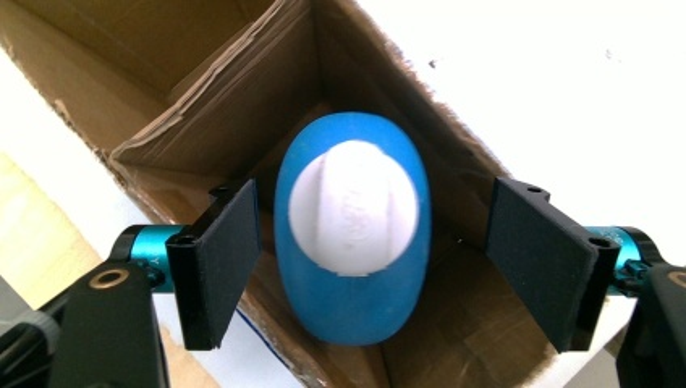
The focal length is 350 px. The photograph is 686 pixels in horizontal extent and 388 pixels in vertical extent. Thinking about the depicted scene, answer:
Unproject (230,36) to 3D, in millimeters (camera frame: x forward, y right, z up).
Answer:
(277, -89, 125)

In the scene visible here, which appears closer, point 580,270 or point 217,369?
point 580,270

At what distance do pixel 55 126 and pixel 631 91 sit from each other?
1.529 ft

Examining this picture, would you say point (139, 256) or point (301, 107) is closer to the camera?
point (139, 256)

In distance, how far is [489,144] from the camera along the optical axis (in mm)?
281

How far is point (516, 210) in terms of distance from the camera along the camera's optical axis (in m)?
0.091

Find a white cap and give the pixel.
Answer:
(351, 243)

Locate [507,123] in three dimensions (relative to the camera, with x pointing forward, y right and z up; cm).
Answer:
(28.2, 13.2, 5.7)

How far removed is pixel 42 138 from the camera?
0.278 meters

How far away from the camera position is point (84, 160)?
27.7 cm

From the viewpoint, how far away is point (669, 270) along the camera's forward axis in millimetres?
66

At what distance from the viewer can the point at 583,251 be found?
0.069 metres

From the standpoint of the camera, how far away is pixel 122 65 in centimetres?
22.9

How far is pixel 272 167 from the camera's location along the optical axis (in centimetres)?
27.7

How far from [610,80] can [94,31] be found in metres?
0.370

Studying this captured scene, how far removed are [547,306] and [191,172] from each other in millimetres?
176

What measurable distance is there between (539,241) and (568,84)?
26.4 cm

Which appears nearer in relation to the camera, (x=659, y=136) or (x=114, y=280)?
(x=114, y=280)
